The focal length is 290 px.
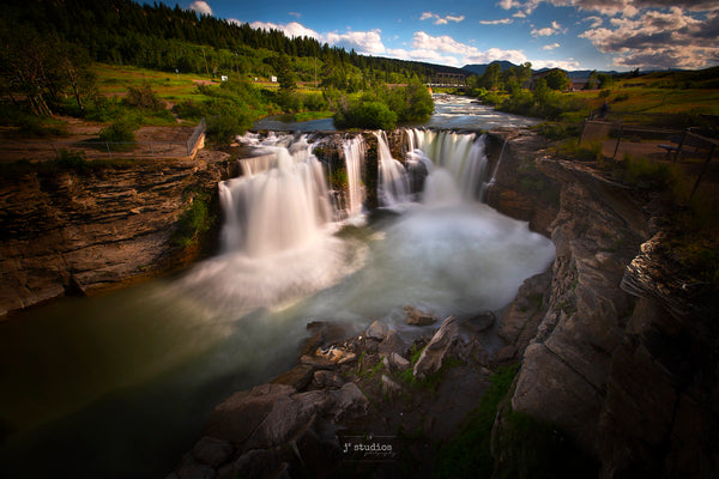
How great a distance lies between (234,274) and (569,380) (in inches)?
548

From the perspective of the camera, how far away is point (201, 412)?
28.6ft

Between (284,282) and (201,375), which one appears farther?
(284,282)

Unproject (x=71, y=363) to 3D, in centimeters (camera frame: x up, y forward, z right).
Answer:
(-439, 1021, -1020)

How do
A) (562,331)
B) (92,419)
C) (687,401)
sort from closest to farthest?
(687,401) → (562,331) → (92,419)

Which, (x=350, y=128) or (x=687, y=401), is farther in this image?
(x=350, y=128)

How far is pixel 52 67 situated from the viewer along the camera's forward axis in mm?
21422

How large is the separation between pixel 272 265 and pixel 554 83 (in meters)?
73.2

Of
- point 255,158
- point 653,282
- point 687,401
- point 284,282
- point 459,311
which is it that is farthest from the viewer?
point 255,158

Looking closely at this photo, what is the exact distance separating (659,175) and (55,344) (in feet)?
66.4

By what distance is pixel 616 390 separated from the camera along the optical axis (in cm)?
430

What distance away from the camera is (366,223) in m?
20.2

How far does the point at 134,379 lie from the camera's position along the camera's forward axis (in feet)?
32.0

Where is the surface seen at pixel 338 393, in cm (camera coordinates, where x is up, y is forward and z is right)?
(-400, 748, -54)

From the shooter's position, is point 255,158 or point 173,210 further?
point 255,158

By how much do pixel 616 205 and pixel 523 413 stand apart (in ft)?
22.9

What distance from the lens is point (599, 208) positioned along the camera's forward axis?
31.7 feet

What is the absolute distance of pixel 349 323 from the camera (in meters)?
11.7

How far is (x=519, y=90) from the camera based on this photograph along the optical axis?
45469mm

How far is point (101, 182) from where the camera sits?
12.5 m

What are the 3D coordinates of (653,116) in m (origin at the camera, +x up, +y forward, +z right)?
(6.29, 14.76, 15.05)

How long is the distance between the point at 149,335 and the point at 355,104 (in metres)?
26.3

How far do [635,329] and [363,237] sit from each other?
14579 millimetres
